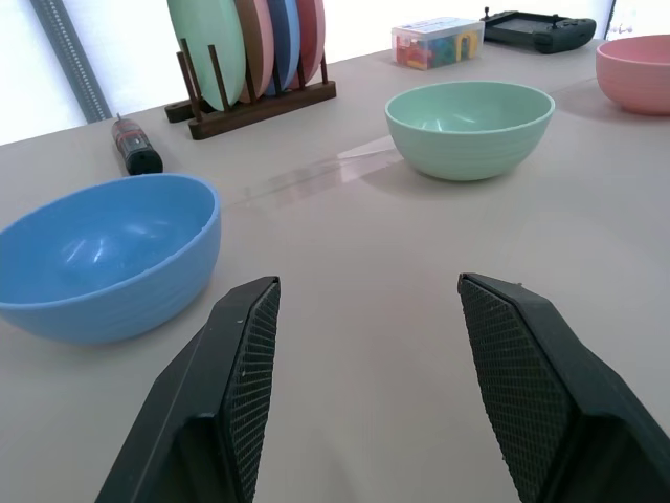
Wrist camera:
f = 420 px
the depth at pixel (232,129)?

52.6 cm

Pixel (605,367) or pixel (433,183): which one is farther away from the camera?

Pixel (433,183)

Checking: how far is pixel (418,52) from my camera right now?

65.2 cm

Pixel (557,174) vs pixel (5,485), which is nearer the lens?

Pixel (5,485)

Pixel (155,344) is how far from the camera?

22.6 cm

Roughly how far is pixel (557,174) from pixel (433,183) in the actual scene?

9.7 cm

distance pixel (232,129) and pixel (605,367)

52.6 cm

